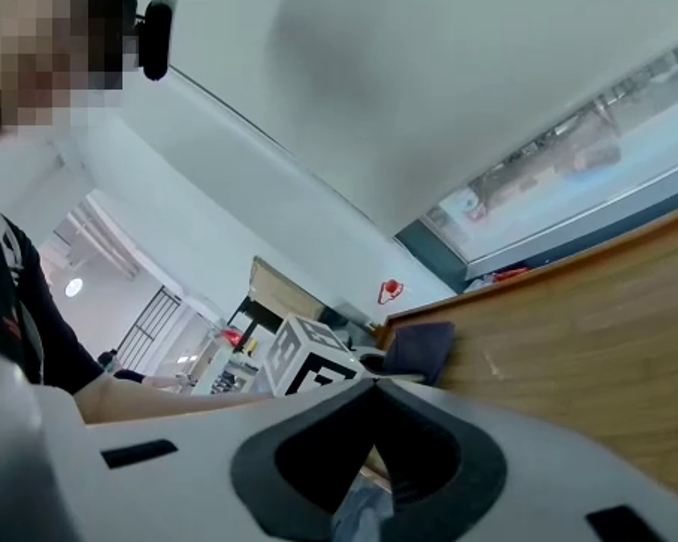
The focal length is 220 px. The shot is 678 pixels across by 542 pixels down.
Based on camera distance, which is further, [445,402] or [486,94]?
[486,94]

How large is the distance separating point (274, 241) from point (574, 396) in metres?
0.553

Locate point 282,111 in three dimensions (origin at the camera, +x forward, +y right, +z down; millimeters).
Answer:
(466, -142, -370)

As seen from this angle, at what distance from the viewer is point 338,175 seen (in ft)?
1.756

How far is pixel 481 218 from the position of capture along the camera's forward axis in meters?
0.802

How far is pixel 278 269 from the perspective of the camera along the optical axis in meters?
0.571

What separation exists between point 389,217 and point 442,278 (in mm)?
279

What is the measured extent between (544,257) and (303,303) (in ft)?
2.234

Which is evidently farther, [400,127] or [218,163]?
[218,163]

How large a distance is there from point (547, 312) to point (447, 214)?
0.653 m

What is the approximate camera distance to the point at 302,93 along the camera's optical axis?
408 mm

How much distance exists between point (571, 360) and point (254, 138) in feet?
2.504

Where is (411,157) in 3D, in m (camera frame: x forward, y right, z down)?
(0.399, 0.137, -0.226)

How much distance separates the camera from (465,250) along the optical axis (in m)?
0.740

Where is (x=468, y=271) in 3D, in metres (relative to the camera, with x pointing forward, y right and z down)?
(0.700, 0.447, 0.000)

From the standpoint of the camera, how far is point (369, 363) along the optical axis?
29.2 cm

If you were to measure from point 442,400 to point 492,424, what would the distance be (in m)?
0.023

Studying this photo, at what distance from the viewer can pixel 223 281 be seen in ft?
3.372

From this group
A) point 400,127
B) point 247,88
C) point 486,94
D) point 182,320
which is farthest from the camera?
point 182,320

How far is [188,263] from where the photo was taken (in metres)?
1.198

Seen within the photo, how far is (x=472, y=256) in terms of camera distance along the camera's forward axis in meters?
0.723

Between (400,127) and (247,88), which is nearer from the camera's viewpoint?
(400,127)

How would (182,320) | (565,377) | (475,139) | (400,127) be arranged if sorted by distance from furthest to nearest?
(182,320)
(400,127)
(475,139)
(565,377)
